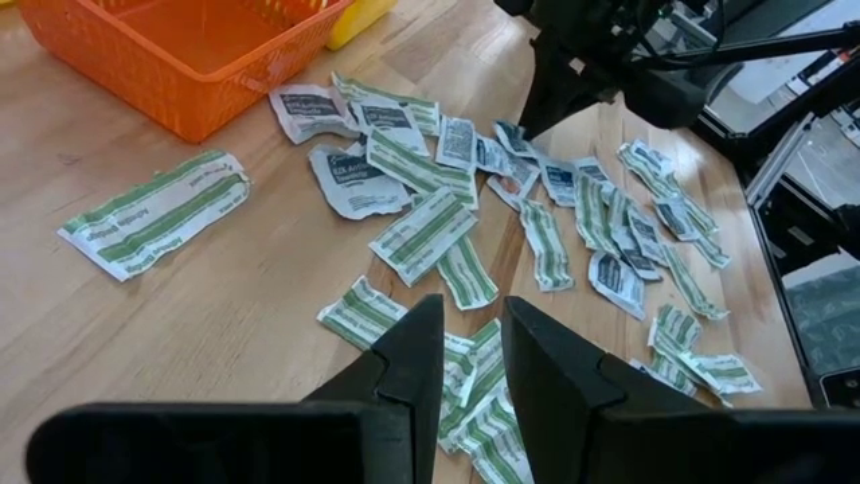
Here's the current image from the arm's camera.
Question: Guess the length of the green-striped adhesive bandage packet located at (x=141, y=226). I need it in cm. Reply in plain English.
Answer: Roughly 8.1 centimeters at its longest.

Question: Is the orange basket farther from the camera than the green-striped adhesive bandage packet located at (x=141, y=226), or is it the other way around? Reply in plain English.
Answer: The orange basket is further.

Question: Any idea how far the orange basket located at (x=234, y=34) is from the green-striped adhesive bandage packet located at (x=141, y=226)? I need it in cm. Reply in plain English.
Answer: 16.7 centimeters

